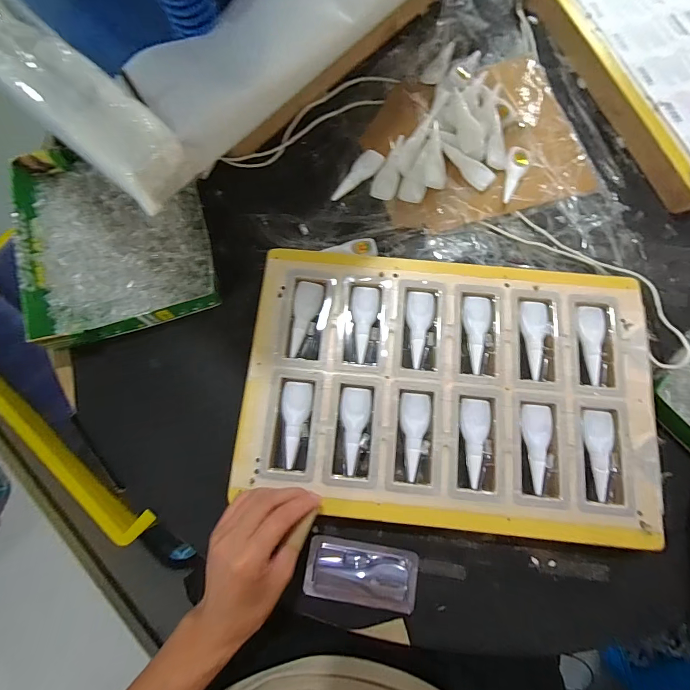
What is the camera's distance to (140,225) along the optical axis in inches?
18.01

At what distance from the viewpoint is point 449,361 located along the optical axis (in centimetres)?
39.8

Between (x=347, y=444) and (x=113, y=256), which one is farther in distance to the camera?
(x=113, y=256)

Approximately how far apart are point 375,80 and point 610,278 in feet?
1.33

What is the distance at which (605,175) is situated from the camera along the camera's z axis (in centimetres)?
49.3

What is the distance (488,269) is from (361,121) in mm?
280

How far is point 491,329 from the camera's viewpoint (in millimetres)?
409

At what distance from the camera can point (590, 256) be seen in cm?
46.5

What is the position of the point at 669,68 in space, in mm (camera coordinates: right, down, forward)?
(423, -361, 492)

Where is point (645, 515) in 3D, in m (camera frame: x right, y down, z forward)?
(0.286, 0.163, 0.359)

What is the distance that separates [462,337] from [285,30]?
1.113 ft

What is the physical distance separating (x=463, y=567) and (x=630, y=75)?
25.15 inches

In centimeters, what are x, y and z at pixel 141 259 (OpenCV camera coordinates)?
(-24.6, -10.4, 45.5)

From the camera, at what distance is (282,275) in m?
0.42

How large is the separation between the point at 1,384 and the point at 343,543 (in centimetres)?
65.5

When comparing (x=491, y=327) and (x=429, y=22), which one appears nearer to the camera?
(x=491, y=327)

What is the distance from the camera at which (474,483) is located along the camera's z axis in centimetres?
37.3

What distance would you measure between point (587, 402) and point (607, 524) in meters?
0.12

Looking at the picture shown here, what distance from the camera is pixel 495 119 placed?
48.7 cm

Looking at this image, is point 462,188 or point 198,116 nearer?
point 198,116

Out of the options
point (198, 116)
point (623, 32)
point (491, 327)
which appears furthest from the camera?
point (623, 32)

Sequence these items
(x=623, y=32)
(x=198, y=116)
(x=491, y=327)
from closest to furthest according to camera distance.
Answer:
1. (x=198, y=116)
2. (x=491, y=327)
3. (x=623, y=32)

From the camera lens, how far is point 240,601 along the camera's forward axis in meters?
0.28
